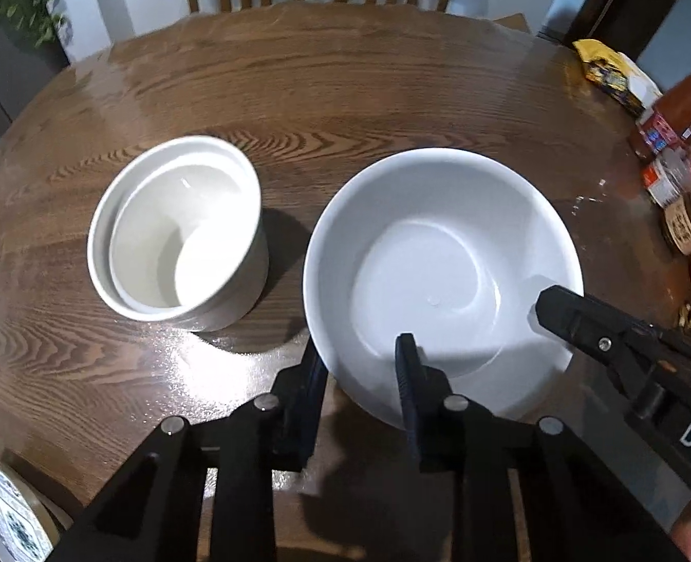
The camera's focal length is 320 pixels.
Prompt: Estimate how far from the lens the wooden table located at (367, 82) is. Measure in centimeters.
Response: 23.2 centimeters or so.

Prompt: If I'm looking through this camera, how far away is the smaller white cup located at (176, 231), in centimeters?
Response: The depth is 16.1 centimeters.

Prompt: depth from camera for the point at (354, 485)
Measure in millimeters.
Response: Approximately 137 millimeters.

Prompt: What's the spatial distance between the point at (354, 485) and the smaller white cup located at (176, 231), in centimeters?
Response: Just about 16.7 centimeters.

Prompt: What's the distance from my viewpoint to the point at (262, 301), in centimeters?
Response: About 16.7 centimeters from the camera.

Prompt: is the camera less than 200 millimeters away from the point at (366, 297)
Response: Yep.

